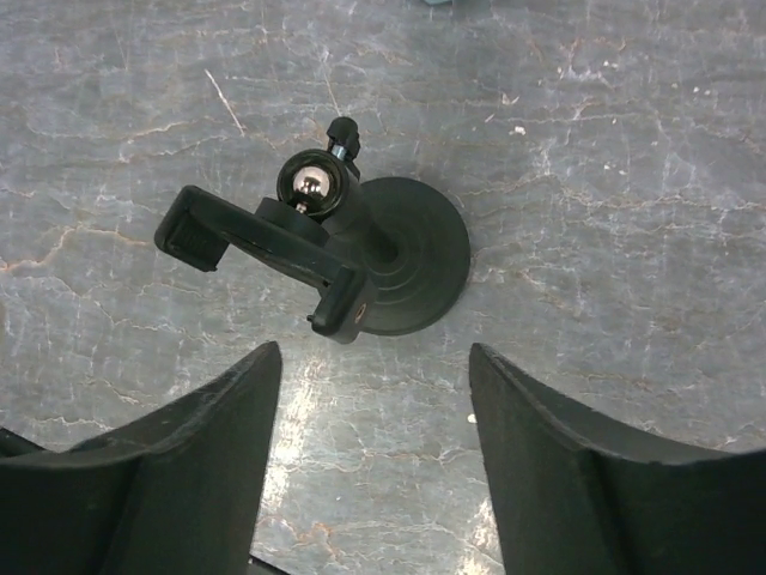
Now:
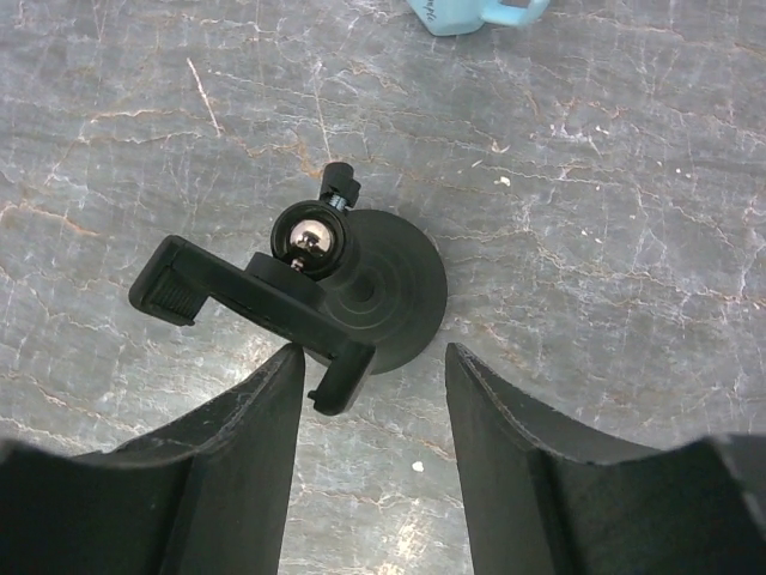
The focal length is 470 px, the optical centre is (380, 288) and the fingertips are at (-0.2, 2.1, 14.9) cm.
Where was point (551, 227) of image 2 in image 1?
[572, 166]
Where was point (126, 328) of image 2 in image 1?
[182, 325]
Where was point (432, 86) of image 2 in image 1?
[436, 53]
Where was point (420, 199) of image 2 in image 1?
[439, 161]
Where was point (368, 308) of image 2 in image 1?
[393, 269]
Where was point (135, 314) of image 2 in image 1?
[188, 309]
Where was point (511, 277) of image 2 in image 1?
[539, 221]
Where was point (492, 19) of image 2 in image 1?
out of view
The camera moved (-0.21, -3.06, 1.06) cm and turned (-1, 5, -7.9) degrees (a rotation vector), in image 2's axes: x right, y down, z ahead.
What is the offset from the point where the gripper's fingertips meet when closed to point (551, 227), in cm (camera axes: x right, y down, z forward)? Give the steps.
In image 1: (572, 166)
Lens distortion: small
With the camera's turn undone = (572, 166) rotated by (1, -5, 7.9) degrees = (541, 185)
Parallax in y = 185 - 227 = -42 px
Pixels from centre = 185 - 288 = -103 px
Depth = (focal length * move down - pixels from centre * move ahead) / parallax = (470 * (-3.06) - (-103) * 1.06) / (-42) = (-1438.2 - (-109.18)) / (-42) = -1329.02 / (-42) = 31.6 cm
Right of the camera = (x - centre x) * depth / focal length = (551 - 380) * 31.6 / 470 = 11.5 cm
Down from the camera = (y - centre y) * depth / focal length = (227 - 288) * 31.6 / 470 = -4.1 cm
From the fingertips = (right, down, depth) - fingertips = (11.5, -4.1, 31.6) - (-0.2, 2.1, 14.9) = (11.7, -6.2, 16.7) cm
Would the fingertips close on that exact spot? no
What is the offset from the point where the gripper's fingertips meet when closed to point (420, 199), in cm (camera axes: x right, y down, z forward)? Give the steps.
In image 1: (439, 161)
Lens distortion: small
With the camera's turn undone = (439, 161) rotated by (1, -5, 7.9) degrees = (415, 160)
Parallax in y = 160 - 199 = -39 px
Pixels from centre = 160 - 288 = -128 px
Depth = (focal length * move down - pixels from centre * move ahead) / parallax = (470 * (-3.06) - (-128) * 1.06) / (-39) = (-1438.2 - (-135.68)) / (-39) = -1302.52 / (-39) = 33.4 cm
Right of the camera = (x - centre x) * depth / focal length = (420 - 380) * 33.4 / 470 = 2.8 cm
Down from the camera = (y - centre y) * depth / focal length = (199 - 288) * 33.4 / 470 = -6.3 cm
From the fingertips = (right, down, depth) - fingertips = (2.8, -6.3, 33.4) - (-0.2, 2.1, 14.9) = (3.0, -8.4, 18.5) cm
Would the fingertips close on that exact spot? no
